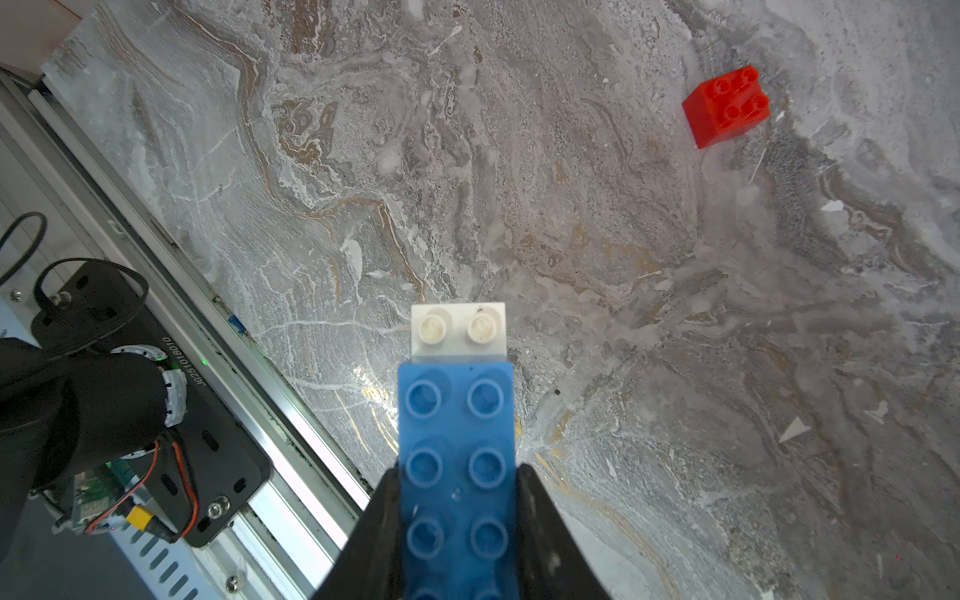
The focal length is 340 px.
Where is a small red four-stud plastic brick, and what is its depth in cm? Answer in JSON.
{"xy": [728, 105], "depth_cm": 19.9}
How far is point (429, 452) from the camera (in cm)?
8.2
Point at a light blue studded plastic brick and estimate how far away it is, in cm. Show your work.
Position in the image: (458, 455)
Edges: (401, 483), (514, 480)
Size in the image = √((514 - 401)² + (483 - 480)²) = 113 px
True size ≈ 2.9 cm
Depth = focal length × true size / size in the image = 340 × 2.9 / 113 = 8.7 cm
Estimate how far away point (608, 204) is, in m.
0.22
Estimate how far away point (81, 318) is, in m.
0.24
